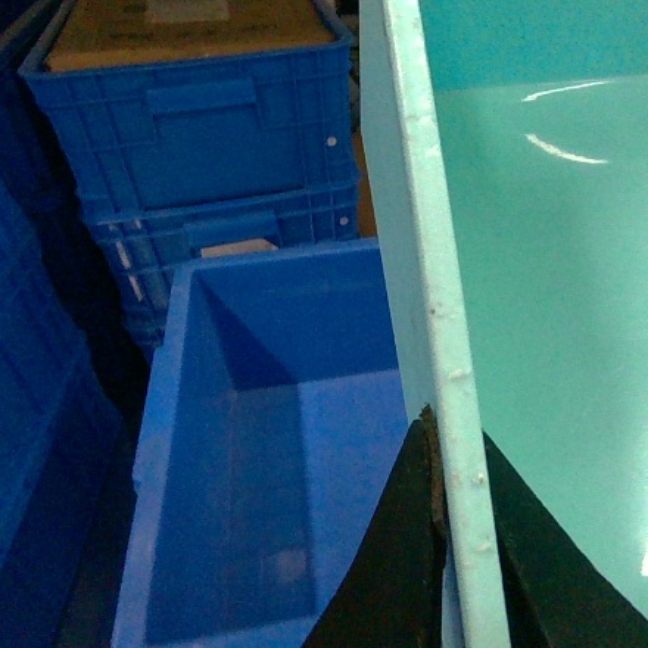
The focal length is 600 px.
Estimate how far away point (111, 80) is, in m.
0.57
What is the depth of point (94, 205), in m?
0.63
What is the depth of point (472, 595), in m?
0.07
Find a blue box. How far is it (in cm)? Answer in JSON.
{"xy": [173, 133], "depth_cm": 61.1}
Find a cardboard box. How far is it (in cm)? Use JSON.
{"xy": [139, 15], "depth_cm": 70.6}
